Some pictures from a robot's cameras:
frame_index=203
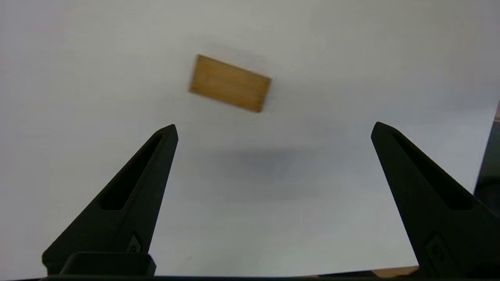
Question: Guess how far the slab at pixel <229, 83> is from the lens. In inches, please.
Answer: Roughly 8.0in.

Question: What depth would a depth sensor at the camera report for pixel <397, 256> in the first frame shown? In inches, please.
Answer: Roughly 11.2in.

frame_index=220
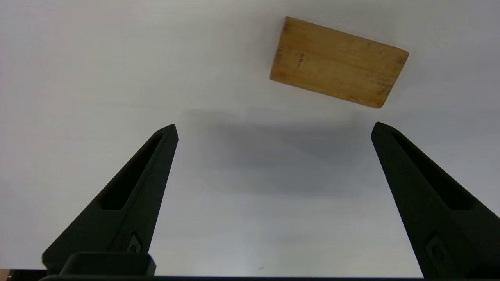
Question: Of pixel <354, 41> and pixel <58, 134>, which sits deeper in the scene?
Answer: Pixel <58, 134>.

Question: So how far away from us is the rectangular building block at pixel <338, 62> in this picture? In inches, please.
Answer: Roughly 5.3in.

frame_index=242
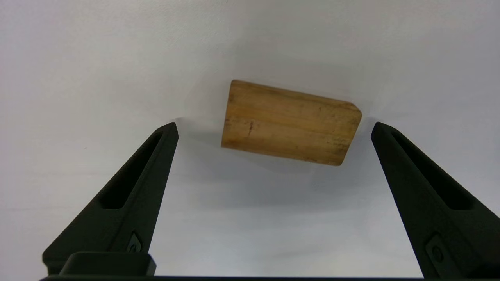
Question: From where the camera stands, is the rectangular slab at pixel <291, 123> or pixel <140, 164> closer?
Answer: Pixel <140, 164>.

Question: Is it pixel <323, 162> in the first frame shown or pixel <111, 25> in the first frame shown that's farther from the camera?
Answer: Pixel <323, 162> in the first frame shown.

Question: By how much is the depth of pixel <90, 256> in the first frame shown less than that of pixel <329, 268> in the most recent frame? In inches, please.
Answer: 5.6in.

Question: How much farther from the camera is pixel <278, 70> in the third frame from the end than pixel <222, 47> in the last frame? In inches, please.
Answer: 3.8in.

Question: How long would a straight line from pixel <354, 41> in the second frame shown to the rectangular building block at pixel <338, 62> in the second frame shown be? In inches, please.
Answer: Roughly 0.5in.

